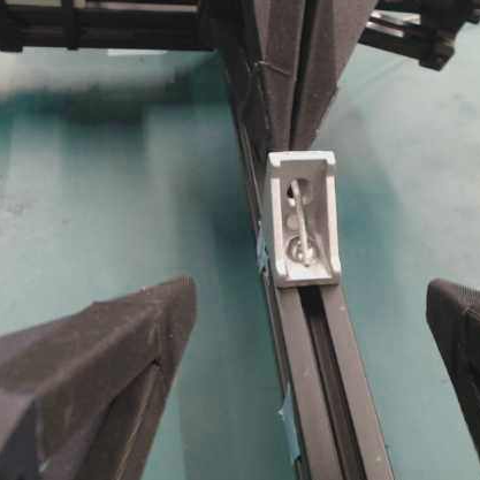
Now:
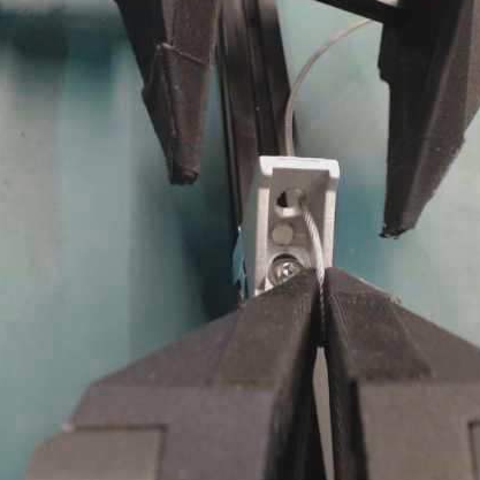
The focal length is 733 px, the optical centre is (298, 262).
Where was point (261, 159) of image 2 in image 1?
[271, 155]
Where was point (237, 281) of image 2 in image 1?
[262, 267]
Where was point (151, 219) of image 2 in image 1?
[187, 239]
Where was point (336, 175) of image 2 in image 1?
[332, 163]
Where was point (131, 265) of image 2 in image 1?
[174, 275]
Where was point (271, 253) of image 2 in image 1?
[286, 236]
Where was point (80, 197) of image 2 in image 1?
[126, 227]
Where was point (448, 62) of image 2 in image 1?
moved
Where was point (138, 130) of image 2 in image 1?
[170, 173]
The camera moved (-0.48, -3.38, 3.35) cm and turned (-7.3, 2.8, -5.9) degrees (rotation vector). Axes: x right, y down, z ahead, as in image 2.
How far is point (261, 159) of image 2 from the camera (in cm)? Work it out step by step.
Same point in image 1: (271, 155)
Lens distortion: small
Without the rotation = (271, 155) rotated by (7.3, -2.8, 5.9) degrees = (250, 53)
Parallax in y = 53 − 159 = -106 px
Pixels from centre = 53 − 262 = -209 px
Depth = (focal length × move down − pixels from centre × move ahead) ÷ parallax = (733 × (-3.38) − (-209) × 3.35) ÷ (-106) = (-2477.54 − (-700.15)) ÷ (-106) = -1777.39 ÷ (-106) = 16.8 cm
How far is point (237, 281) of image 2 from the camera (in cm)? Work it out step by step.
Same point in image 1: (262, 267)
Lens distortion: small
Without the rotation = (262, 267) rotated by (7.3, -2.8, 5.9) degrees = (230, 168)
Parallax in y = 168 − 281 = -113 px
Pixels from centre = 168 − 262 = -94 px
Depth = (focal length × move down − pixels from centre × move ahead) ÷ parallax = (733 × (-3.38) − (-94) × 3.35) ÷ (-113) = (-2477.54 − (-314.9)) ÷ (-113) = -2162.64 ÷ (-113) = 19.1 cm
